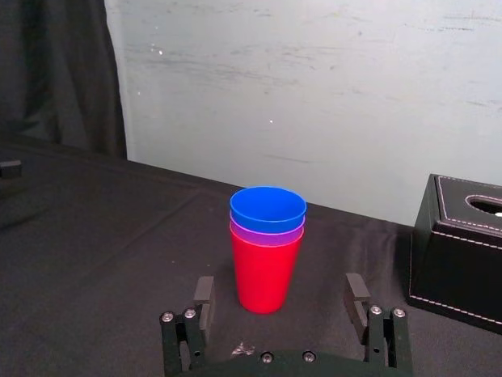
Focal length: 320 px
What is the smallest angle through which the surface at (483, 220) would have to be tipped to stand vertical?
90°

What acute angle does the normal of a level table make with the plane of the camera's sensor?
26°

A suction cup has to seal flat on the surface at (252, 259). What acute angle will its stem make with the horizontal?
7°

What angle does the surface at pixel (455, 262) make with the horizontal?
89°

